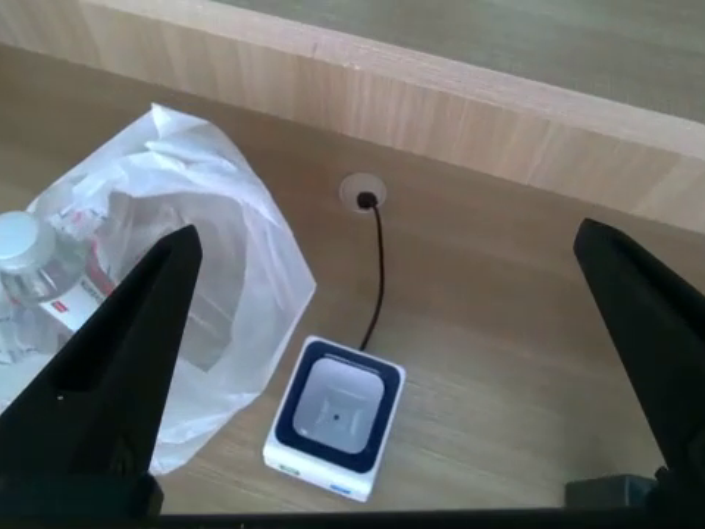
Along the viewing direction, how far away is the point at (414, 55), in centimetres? 36.8 centimetres
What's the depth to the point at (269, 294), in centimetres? 42.0 centimetres
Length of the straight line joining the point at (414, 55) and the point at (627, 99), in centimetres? 16.5 centimetres
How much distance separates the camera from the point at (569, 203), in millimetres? 625 millimetres
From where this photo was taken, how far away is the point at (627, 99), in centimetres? 36.3 centimetres
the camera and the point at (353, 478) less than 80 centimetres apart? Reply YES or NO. YES
